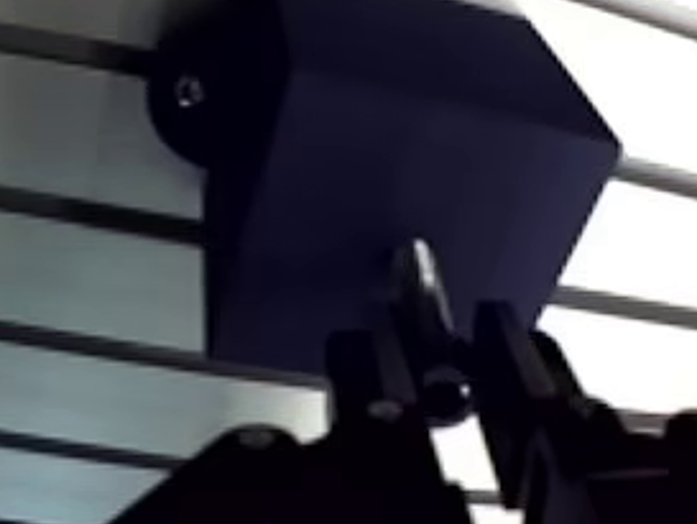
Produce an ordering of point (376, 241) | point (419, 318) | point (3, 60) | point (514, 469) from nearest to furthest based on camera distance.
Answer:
point (514, 469) < point (419, 318) < point (376, 241) < point (3, 60)

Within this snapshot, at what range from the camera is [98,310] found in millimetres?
296

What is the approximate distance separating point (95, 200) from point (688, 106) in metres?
0.178

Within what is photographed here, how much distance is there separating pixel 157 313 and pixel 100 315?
0.058 feet

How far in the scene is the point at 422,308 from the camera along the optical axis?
0.618ft

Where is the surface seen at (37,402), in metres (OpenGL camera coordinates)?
(-0.104, -0.048, -0.316)

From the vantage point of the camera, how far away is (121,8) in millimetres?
241

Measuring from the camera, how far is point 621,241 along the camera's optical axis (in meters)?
0.309

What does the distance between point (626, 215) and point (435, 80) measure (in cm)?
12.7

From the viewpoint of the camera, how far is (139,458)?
34.2cm

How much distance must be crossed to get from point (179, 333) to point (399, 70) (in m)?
0.140

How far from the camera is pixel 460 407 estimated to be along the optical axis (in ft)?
0.575

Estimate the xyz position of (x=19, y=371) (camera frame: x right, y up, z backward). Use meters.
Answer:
(-0.107, -0.036, -0.308)

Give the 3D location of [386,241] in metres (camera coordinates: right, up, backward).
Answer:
(0.008, 0.004, -0.209)

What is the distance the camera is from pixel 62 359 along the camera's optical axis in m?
0.306

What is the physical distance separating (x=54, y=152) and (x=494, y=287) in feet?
0.416

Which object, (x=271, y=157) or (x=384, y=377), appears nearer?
(x=384, y=377)

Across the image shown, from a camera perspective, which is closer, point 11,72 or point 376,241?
point 376,241

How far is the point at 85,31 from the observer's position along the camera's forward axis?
0.243 m

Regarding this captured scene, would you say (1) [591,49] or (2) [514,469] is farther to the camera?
(1) [591,49]

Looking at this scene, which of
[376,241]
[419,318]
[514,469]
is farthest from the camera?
[376,241]

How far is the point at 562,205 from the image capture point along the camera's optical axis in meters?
0.209

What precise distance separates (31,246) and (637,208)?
0.612 feet
